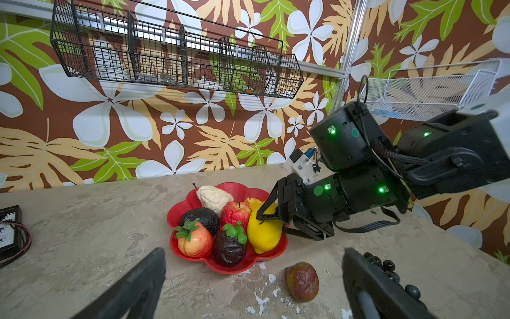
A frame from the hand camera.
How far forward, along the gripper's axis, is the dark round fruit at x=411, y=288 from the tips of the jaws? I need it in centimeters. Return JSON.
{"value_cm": 9.9}
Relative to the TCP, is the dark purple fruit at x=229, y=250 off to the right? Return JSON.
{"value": false}
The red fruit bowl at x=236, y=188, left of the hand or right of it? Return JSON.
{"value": "left"}
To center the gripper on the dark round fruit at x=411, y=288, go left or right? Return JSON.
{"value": "right"}
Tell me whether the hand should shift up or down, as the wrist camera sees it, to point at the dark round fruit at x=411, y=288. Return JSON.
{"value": "down"}
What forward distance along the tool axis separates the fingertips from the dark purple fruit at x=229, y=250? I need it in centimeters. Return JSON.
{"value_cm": 14.5}
